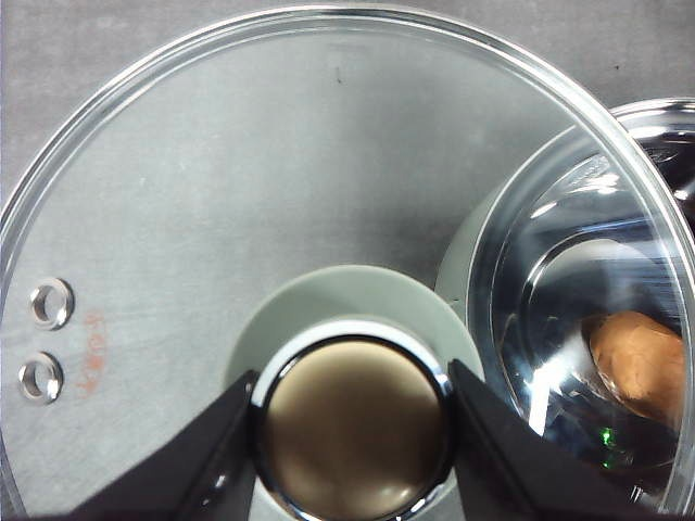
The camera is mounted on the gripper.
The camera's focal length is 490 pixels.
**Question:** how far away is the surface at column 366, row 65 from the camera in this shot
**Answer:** ~44 centimetres

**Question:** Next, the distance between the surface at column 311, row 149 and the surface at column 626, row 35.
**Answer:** ~29 centimetres

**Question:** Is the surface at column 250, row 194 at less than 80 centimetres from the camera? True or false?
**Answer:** true

